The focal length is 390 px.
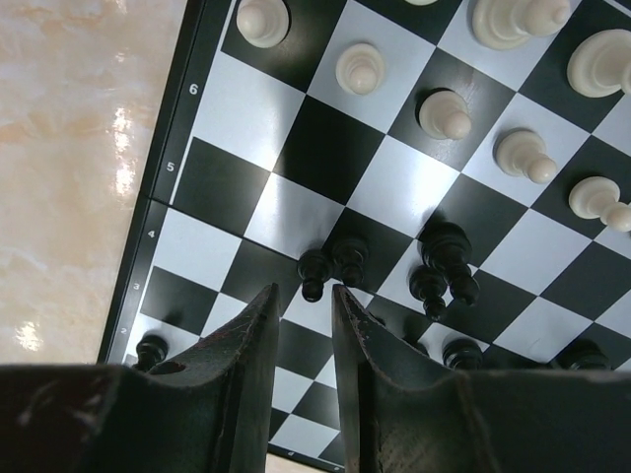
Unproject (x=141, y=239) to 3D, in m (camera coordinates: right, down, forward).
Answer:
(-0.075, 0.000, 0.167)

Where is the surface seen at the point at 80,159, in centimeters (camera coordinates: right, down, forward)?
(-10.2, -3.5, 16.7)

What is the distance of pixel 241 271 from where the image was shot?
0.560 feet

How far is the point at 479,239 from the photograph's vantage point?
0.509ft

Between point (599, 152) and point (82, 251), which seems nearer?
point (599, 152)

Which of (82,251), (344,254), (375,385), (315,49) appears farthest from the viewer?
(82,251)

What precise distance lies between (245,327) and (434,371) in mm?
48

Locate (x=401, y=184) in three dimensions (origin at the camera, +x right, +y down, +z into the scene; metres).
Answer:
(0.033, -0.021, 0.146)

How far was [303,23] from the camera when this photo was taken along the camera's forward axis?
0.121 metres

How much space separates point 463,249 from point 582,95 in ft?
0.211

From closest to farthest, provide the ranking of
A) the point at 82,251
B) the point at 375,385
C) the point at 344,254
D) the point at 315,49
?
1. the point at 375,385
2. the point at 315,49
3. the point at 344,254
4. the point at 82,251

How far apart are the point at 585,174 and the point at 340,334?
10.8 centimetres

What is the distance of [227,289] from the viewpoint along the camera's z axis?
0.176m

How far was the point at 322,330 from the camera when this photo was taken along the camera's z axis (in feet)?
0.605

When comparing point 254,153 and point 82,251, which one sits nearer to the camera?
point 254,153

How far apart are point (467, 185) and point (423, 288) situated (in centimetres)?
4.4

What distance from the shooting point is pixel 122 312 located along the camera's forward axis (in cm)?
18.8

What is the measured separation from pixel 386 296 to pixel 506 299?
0.171 ft

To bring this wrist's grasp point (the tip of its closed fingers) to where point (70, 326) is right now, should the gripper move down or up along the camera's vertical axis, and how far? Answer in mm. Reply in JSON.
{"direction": "down", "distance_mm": 29}

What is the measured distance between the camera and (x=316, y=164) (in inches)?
5.67

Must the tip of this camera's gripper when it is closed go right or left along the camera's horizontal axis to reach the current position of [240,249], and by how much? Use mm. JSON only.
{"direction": "left", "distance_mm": 28}

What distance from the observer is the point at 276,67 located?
0.128m

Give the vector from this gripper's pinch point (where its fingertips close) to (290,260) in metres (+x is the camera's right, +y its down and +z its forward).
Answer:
(-0.007, -0.011, 0.017)

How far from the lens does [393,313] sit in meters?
0.177

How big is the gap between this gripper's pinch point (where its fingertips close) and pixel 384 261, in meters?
0.037

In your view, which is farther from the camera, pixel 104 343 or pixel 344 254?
pixel 104 343

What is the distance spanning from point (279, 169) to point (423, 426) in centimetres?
11.5
